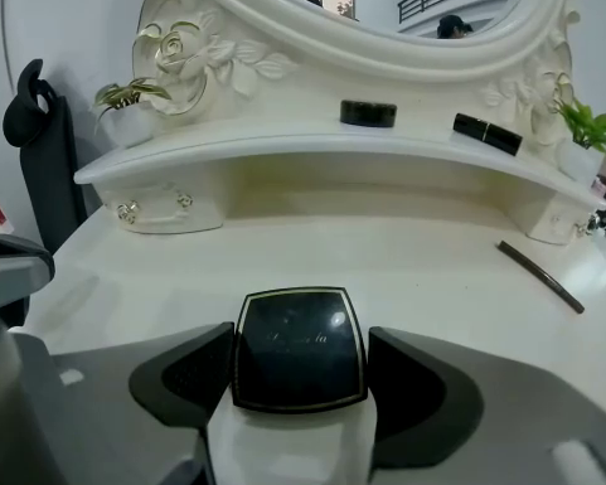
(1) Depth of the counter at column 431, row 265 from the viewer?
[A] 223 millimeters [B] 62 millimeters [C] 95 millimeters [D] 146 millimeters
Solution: [D]
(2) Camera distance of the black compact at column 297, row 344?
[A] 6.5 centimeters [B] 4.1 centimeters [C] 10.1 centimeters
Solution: [C]
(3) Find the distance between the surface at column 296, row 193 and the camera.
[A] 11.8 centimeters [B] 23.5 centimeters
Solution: [B]
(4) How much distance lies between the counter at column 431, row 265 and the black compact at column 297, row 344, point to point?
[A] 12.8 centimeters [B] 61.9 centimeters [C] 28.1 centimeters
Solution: [A]
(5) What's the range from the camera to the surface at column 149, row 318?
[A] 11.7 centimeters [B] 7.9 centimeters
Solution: [A]
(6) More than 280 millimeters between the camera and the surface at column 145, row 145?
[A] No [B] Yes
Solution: [A]
